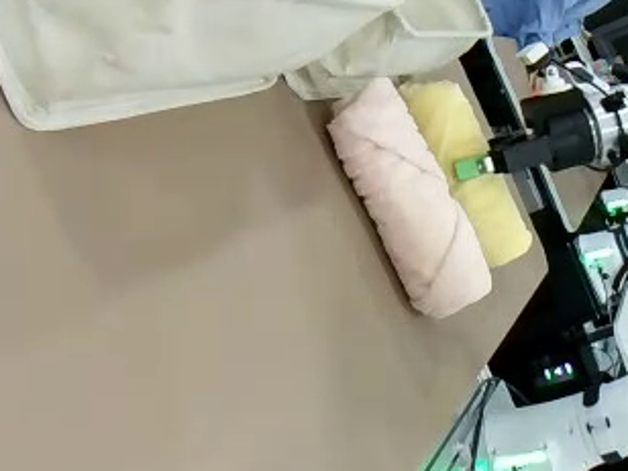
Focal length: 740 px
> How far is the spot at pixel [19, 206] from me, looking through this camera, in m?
About 0.354 m
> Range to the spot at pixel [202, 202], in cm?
About 47.9 cm
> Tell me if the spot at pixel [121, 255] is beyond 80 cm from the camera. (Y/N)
N
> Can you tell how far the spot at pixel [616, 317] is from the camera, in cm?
About 205.9 cm
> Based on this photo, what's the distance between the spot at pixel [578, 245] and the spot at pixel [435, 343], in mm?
About 1391 mm
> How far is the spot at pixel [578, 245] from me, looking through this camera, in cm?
About 192.8 cm
